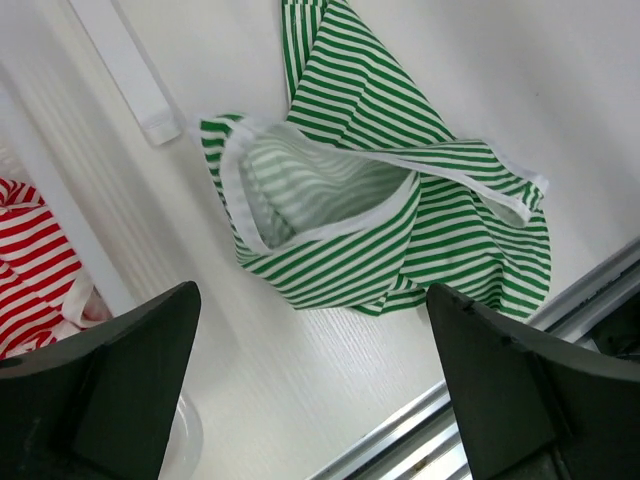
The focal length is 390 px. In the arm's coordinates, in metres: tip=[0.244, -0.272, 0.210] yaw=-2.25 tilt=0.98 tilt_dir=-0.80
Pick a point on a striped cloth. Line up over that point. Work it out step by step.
Striped cloth: at (358, 205)
Going straight down, the gripper lands at: (282, 287)
Error right in the image ~ 0.054 m
Error up in the image ~ 0.063 m
Image right, in the arm's axes = (cos(yaw), sin(yaw)) = (cos(-2.25), sin(-2.25)) = (-0.628, -0.778)
Image up, in the arm's axes = (-sin(yaw), cos(yaw)) = (0.778, -0.628)
Move = error right * image right + error up * image up = 0.054 * (-0.628, -0.778) + 0.063 * (0.778, -0.628) = (0.015, -0.082) m
Target = tip + move = (0.244, -0.272) + (0.015, -0.082) = (0.259, -0.354) m
Length of the move = sqrt(0.015**2 + (-0.082)**2) = 0.083 m
Already lined up (within 0.02 m)? 0.083 >= 0.02, so no
